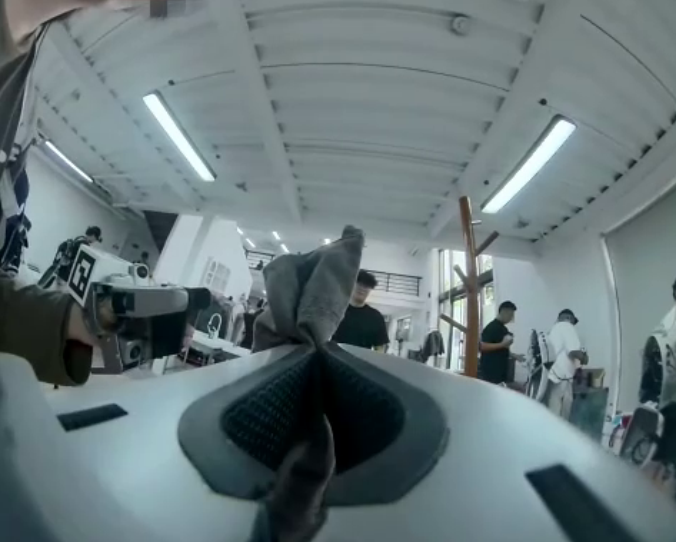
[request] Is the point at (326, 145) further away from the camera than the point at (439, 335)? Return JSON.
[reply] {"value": false}
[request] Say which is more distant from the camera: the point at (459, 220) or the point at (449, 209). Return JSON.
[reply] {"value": "point at (459, 220)"}
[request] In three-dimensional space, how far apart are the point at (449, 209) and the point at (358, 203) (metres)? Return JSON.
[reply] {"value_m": 1.16}
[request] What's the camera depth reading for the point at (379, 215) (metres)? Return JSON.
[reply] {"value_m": 2.99}
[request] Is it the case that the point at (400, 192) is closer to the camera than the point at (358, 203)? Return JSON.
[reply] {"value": true}
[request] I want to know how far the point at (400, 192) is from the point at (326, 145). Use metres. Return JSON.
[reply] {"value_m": 1.03}
